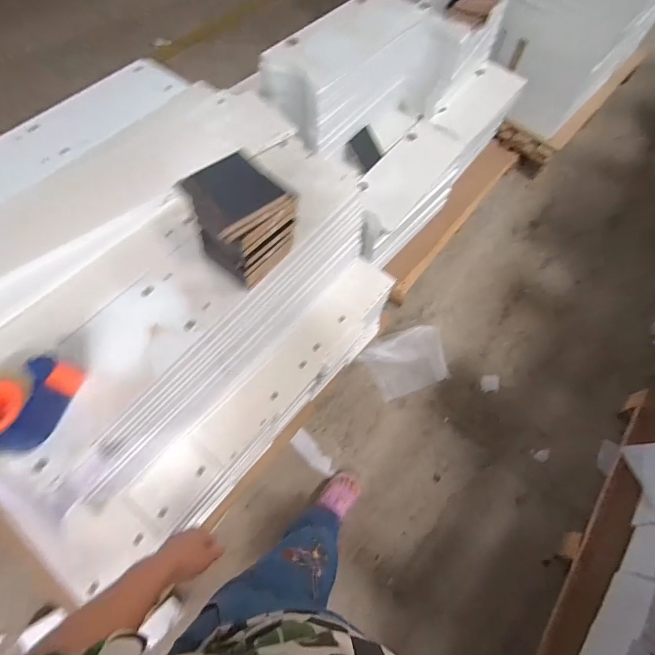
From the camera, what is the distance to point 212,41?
2.175 m

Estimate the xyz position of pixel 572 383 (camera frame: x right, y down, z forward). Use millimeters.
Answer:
(960, 220, 1519)

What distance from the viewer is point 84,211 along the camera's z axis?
828 millimetres

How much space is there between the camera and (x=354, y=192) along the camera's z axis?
2.720 feet

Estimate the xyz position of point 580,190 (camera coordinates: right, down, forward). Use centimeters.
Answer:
(113.9, -61.9, 174.6)

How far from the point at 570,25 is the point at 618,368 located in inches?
53.10

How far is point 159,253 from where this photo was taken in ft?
2.492

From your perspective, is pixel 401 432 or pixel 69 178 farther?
pixel 401 432

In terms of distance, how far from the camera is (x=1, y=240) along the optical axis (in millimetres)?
700

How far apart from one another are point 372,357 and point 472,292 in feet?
1.888

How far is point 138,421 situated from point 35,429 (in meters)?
0.137

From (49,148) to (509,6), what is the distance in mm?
1812

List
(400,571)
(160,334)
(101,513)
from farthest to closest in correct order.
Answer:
(400,571) > (101,513) > (160,334)

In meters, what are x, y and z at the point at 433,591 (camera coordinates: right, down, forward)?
(0.305, 0.759, 1.113)

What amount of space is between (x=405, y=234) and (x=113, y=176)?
91.9cm

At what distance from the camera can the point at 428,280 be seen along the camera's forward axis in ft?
5.383

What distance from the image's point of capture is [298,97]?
1.072m

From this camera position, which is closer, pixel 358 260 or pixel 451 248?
pixel 358 260

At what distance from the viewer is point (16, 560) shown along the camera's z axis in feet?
3.516

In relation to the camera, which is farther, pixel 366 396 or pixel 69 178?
pixel 366 396

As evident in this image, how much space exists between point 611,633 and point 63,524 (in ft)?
4.014

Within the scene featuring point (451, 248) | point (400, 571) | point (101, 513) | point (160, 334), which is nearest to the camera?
point (160, 334)

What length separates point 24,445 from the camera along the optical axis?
55.1 cm
